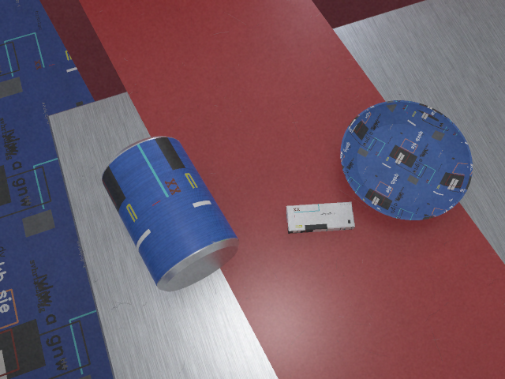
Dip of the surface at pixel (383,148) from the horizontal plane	0 degrees
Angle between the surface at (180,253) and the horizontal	15 degrees
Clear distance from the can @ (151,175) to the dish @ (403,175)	11.3cm
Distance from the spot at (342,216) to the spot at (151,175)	17.1cm
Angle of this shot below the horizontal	69 degrees
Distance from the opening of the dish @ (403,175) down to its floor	1.4cm
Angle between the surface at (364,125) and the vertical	52 degrees
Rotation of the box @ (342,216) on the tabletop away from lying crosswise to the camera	4 degrees
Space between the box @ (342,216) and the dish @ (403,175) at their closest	1.0cm
